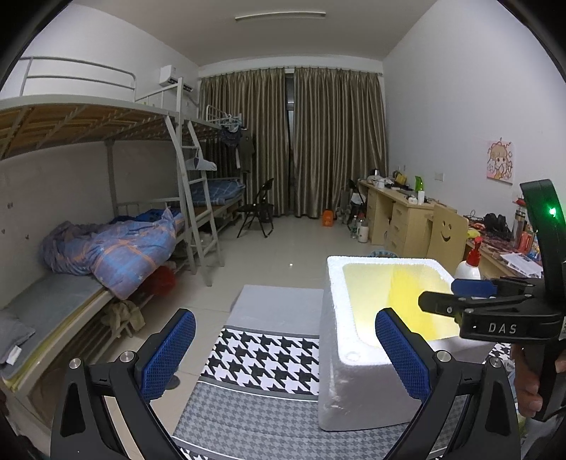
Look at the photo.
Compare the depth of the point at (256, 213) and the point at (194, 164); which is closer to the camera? The point at (194, 164)
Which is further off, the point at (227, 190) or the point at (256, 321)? The point at (227, 190)
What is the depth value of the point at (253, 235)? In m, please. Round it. About 3.0 m
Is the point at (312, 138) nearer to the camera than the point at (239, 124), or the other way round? The point at (239, 124)
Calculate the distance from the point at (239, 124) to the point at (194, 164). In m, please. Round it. About 1.3 m
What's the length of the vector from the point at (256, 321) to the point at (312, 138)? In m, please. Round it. About 3.5 m
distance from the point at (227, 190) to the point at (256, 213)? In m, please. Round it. About 0.6 m
